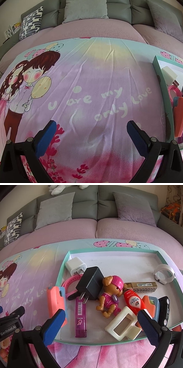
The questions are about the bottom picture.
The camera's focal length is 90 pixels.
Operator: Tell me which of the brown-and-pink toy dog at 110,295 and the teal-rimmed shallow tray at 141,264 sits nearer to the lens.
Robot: That's the brown-and-pink toy dog.
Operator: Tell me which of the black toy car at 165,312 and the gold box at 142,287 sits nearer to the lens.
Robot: That's the black toy car.
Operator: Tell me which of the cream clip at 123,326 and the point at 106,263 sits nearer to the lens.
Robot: That's the cream clip at 123,326.
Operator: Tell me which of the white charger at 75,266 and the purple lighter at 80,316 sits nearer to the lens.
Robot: That's the purple lighter.
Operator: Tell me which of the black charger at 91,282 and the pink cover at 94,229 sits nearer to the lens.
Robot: That's the black charger.
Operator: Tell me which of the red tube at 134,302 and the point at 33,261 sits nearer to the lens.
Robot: That's the red tube at 134,302.
